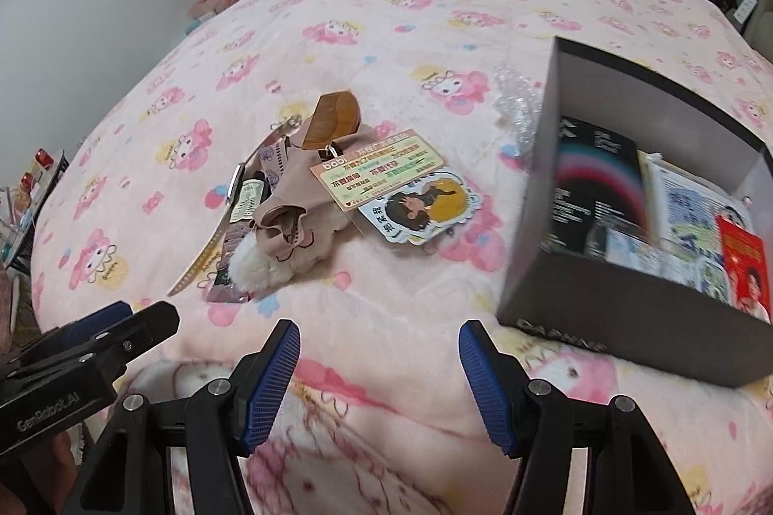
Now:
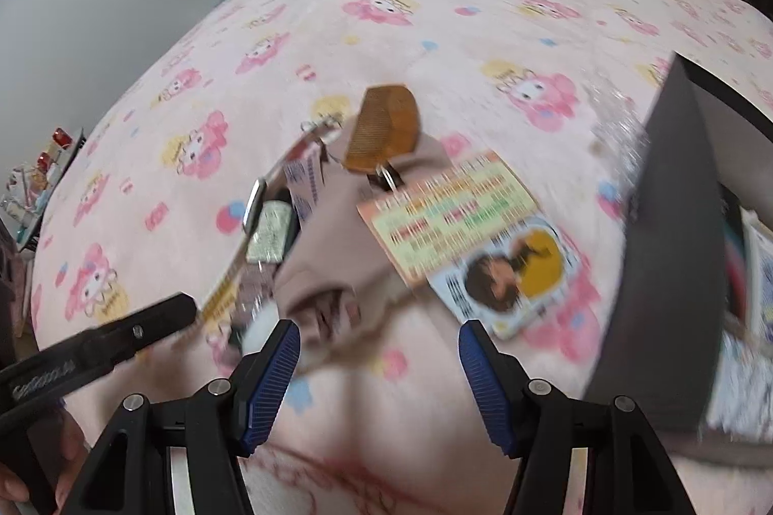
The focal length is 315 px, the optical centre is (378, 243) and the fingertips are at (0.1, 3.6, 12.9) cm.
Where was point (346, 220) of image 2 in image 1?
[302, 176]
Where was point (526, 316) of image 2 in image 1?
[436, 234]
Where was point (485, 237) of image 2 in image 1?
[402, 182]
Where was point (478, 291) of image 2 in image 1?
[396, 215]
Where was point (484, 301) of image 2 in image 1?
[402, 223]
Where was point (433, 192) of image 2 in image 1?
[364, 156]
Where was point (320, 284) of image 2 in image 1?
[283, 205]
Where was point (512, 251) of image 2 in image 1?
[423, 191]
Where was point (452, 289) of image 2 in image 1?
[376, 214]
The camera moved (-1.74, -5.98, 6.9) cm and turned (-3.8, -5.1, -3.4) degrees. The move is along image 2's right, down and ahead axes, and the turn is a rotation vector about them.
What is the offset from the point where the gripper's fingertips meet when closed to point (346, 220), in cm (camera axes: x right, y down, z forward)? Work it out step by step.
In image 1: (302, 176)
Lens distortion: small
Without the rotation = (302, 176) rotated by (3.8, 5.1, 3.4) degrees = (335, 152)
Disparity in y = 152 - 220 = -68 px
Pixels from centre = 152 - 243 = -91 px
Depth = (focal length * move down - pixels from centre * move ahead) / disparity = (315 * (-5.98) - (-91) * 6.9) / (-68) = (-1883.7 - (-627.9)) / (-68) = -1255.8 / (-68) = 18.5 cm
Right of the camera = (x - centre x) * depth / focal length = (346 - 378) * 18.5 / 315 = -1.9 cm
Down from the camera = (y - centre y) * depth / focal length = (220 - 243) * 18.5 / 315 = -1.4 cm
From the fingertips = (right, down, depth) - fingertips = (-1.9, -1.4, 18.5) - (0.1, 3.6, 12.9) = (-2.0, -5.0, 5.6) cm
Is that point where the fingertips would close? no
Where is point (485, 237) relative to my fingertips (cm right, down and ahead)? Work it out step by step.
In image 1: (402, 182)
Lens distortion: small
Without the rotation = (402, 182) rotated by (3.8, 5.1, 3.4) degrees = (435, 162)
Disparity in y = 162 - 237 = -75 px
Pixels from centre = 162 - 243 = -81 px
Depth = (focal length * move down - pixels from centre * move ahead) / disparity = (315 * (-5.98) - (-81) * 6.9) / (-75) = (-1883.7 - (-558.9)) / (-75) = -1324.8 / (-75) = 17.7 cm
Right of the camera ≈ 6.3 cm
Down from the camera ≈ -0.4 cm
From the fingertips = (right, down, depth) - fingertips = (6.3, -0.4, 17.7) - (0.1, 3.6, 12.9) = (6.2, -4.0, 4.8) cm
Is that point where the fingertips would close? no
